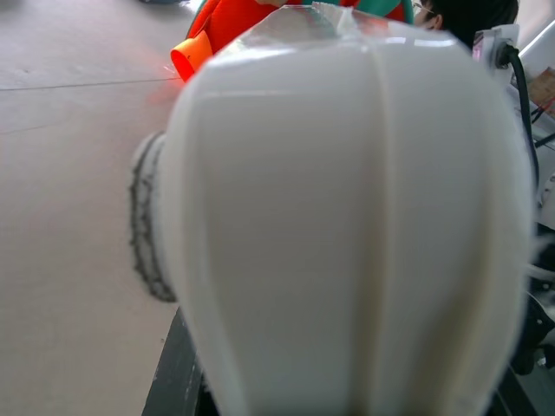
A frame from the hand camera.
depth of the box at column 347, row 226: 5.1cm
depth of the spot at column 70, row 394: 14.8cm
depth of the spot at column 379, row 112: 5.1cm
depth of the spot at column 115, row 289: 19.1cm
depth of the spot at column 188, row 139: 5.3cm
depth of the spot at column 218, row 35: 38.0cm
